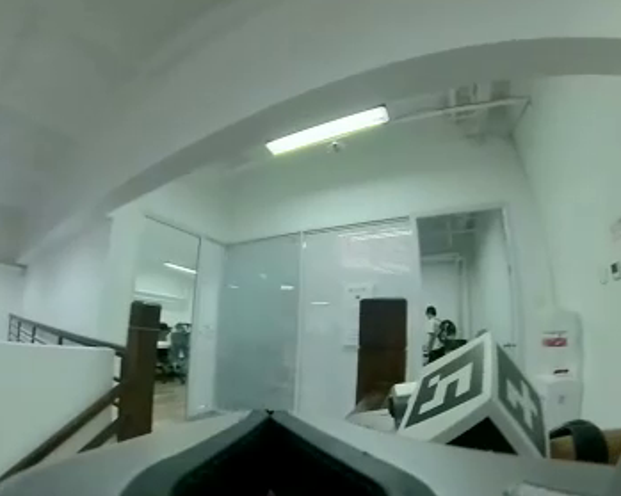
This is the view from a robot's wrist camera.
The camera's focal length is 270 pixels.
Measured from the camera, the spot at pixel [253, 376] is 2.95 m away.
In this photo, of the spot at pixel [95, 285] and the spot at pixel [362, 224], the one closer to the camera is the spot at pixel [95, 285].
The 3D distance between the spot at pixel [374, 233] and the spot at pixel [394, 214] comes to 0.29 m.
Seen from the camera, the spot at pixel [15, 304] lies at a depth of 3.57 m.
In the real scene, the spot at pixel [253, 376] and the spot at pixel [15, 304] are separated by 5.65 m, point to point.
